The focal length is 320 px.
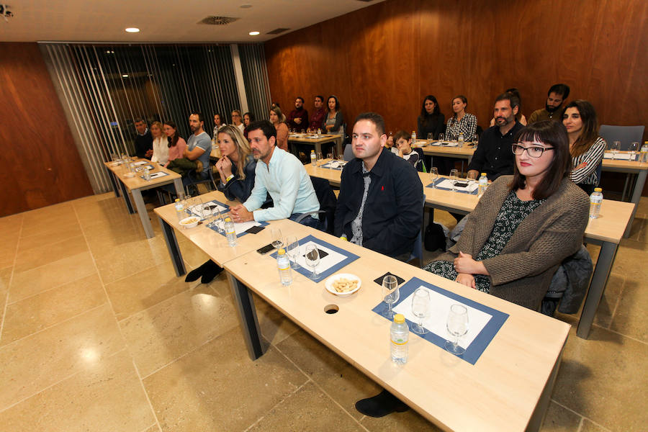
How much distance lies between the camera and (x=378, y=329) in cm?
129

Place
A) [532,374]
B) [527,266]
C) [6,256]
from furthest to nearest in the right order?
[6,256]
[527,266]
[532,374]

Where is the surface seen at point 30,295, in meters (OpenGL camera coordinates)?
(-3.04, -0.82, -3.30)

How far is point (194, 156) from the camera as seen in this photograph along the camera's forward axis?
15.8ft

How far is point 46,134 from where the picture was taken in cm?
627

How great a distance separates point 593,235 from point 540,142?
2.54 ft

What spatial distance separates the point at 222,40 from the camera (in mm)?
7836

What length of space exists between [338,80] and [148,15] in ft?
13.2

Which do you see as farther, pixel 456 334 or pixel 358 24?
pixel 358 24

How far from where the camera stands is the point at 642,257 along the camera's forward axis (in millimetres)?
2959

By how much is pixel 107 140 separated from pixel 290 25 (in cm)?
473

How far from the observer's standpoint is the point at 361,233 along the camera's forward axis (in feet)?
7.93

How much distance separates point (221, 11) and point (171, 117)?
3476 mm

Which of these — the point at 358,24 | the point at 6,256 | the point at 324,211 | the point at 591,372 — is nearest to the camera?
the point at 591,372

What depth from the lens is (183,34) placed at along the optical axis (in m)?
6.65

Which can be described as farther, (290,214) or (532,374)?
(290,214)

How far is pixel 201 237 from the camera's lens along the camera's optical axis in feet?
7.59

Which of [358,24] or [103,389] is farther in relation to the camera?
[358,24]

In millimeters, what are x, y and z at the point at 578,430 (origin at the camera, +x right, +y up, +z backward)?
(1301, -1098, -1628)

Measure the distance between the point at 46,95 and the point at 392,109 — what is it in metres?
6.82

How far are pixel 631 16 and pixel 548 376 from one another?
5126mm

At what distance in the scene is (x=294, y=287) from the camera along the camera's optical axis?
161 centimetres

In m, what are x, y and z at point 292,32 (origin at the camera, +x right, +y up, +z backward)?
(-0.78, 4.59, -7.98)
